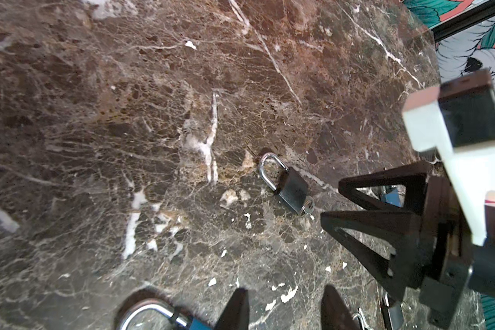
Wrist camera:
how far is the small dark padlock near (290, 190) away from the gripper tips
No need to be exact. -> 15 cm
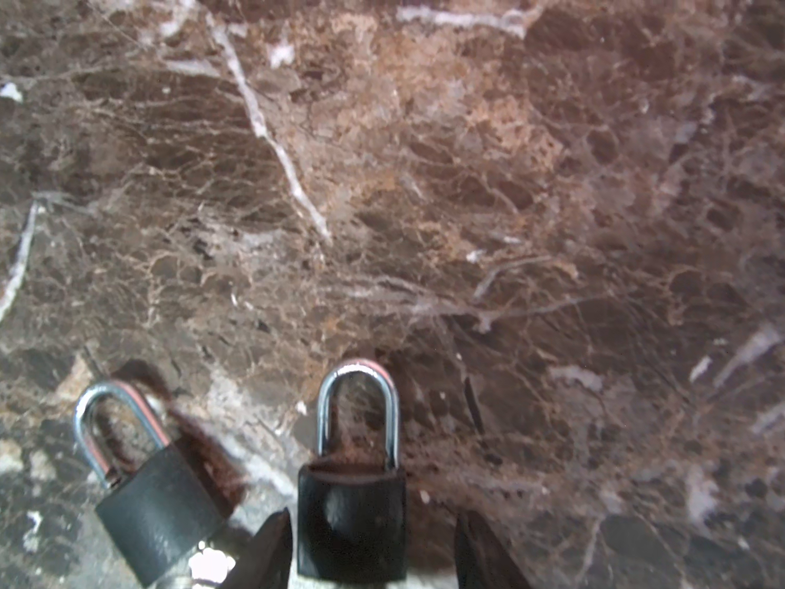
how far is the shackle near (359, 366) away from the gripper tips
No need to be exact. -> 4 cm
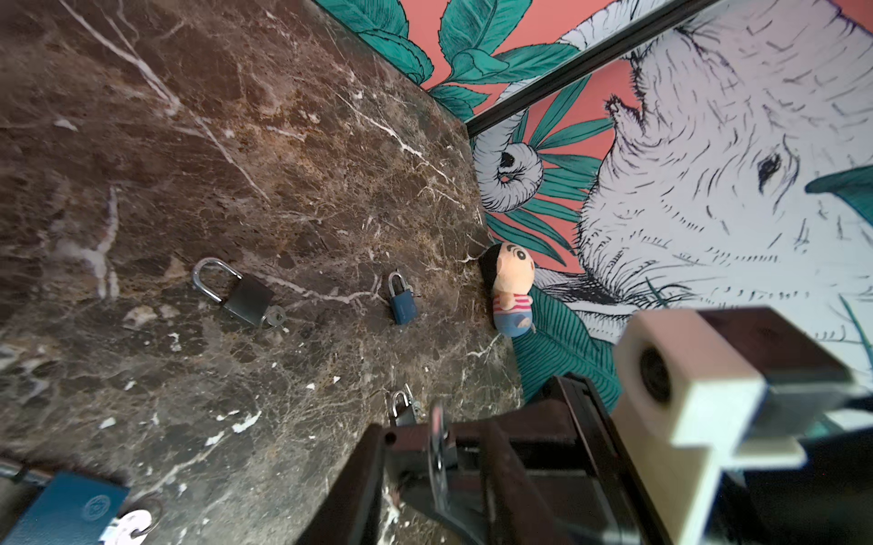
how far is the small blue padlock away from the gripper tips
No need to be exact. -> 30 cm
